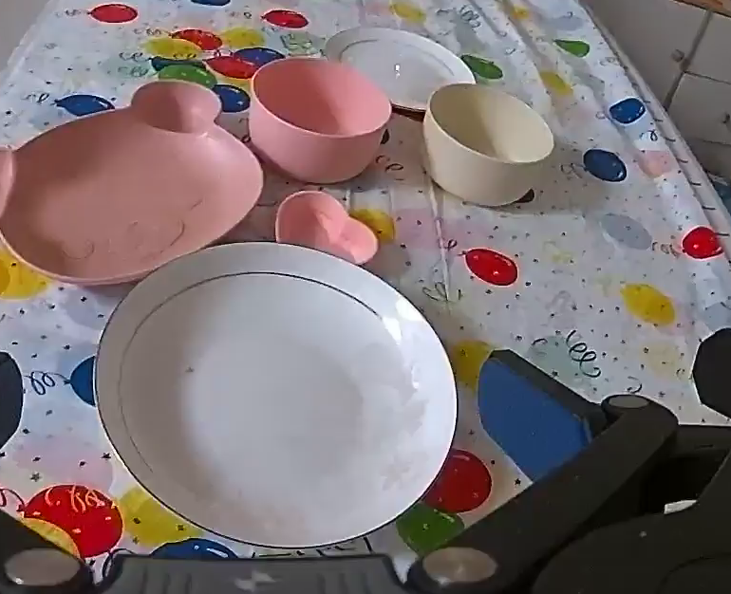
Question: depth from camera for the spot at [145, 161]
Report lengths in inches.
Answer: 20.4 in

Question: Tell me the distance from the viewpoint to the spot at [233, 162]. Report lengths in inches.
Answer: 20.5 in

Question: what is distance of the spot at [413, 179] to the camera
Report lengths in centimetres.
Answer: 58.9 cm

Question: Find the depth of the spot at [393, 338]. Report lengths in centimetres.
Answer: 45.2 cm

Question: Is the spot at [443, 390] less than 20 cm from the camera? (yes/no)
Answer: no

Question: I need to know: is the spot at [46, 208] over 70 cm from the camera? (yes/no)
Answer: no

